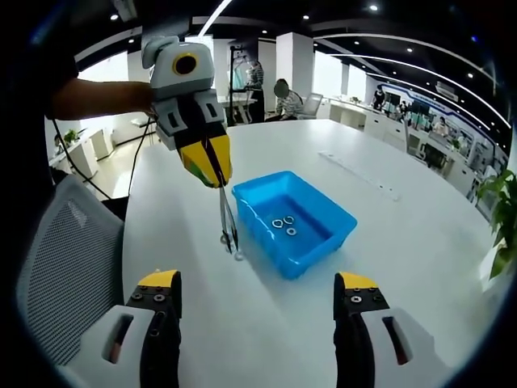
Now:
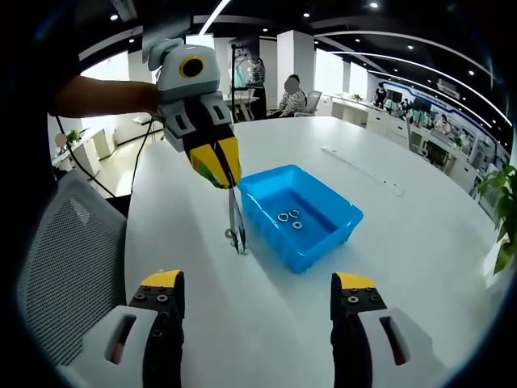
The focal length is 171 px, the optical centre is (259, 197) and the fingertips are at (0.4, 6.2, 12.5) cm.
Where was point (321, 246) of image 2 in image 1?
[314, 253]
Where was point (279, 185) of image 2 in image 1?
[275, 191]
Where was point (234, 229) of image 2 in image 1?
[226, 231]
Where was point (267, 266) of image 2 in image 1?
[261, 272]
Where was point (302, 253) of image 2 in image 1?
[296, 260]
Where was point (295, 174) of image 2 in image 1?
[290, 180]
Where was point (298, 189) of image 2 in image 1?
[293, 195]
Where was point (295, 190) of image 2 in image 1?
[290, 196]
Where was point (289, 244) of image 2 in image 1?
[283, 250]
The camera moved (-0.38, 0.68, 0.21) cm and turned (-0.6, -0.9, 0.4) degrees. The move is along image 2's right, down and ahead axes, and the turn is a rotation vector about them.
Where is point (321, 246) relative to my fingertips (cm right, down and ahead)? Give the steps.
Match in image 1: (314, 253)
Lens distortion: small
Without the rotation = (314, 253) rotated by (0.6, 0.9, -0.4) degrees = (317, 251)
Disparity in y = 251 - 246 = 5 px, too small to triangulate
Depth by eye ~ 17.0 cm
Right of the camera ~ 6.6 cm
Down from the camera ~ 5.3 cm
From the fingertips = (right, down, depth) - fingertips = (6.6, 5.3, 17.0) - (0.4, 6.2, 12.5) = (6.2, -0.9, 4.5) cm
Between the fingers? no
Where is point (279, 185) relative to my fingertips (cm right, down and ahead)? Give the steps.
Match in image 1: (275, 191)
Lens distortion: small
Without the rotation = (275, 191) rotated by (0.6, 0.9, -0.4) degrees = (278, 189)
Disparity in y = 189 - 185 = 4 px, too small to triangulate
Depth by eye ~ 31.8 cm
Right of the camera = (x - centre x) * depth / focal length = (279 - 259) * 31.8 / 171 = 3.7 cm
Down from the camera = (y - centre y) * depth / focal length = (185 - 197) * 31.8 / 171 = -2.2 cm
From the fingertips = (right, down, depth) - fingertips = (3.7, -2.2, 31.8) - (0.4, 6.2, 12.5) = (3.3, -8.4, 19.3) cm
Between the fingers? no
